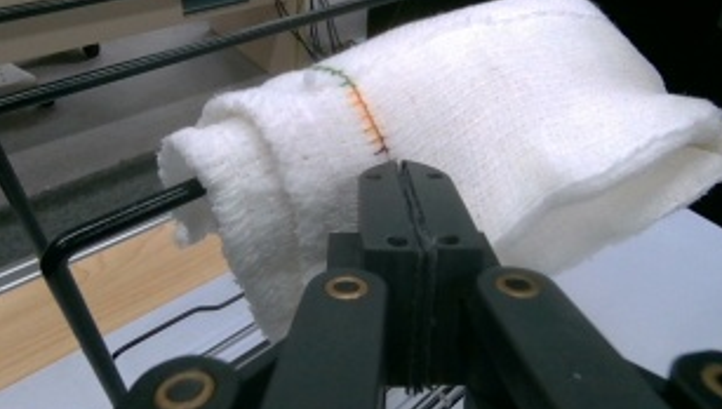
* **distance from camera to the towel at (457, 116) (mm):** 120
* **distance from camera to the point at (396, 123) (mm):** 115
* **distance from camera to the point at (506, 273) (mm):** 71
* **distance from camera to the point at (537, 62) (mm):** 134
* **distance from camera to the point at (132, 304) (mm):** 402
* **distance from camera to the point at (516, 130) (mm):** 122
